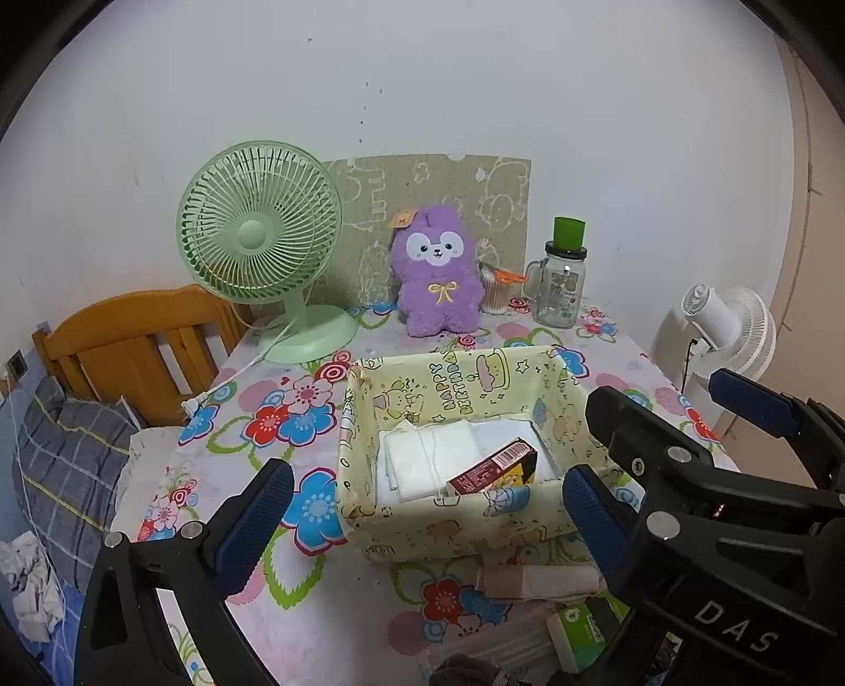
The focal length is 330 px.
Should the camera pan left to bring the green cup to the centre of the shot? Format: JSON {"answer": "no"}
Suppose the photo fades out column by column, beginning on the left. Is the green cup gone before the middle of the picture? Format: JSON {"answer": "no"}
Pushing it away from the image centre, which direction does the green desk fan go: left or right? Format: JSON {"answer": "left"}
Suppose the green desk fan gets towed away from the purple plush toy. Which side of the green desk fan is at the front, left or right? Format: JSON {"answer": "left"}
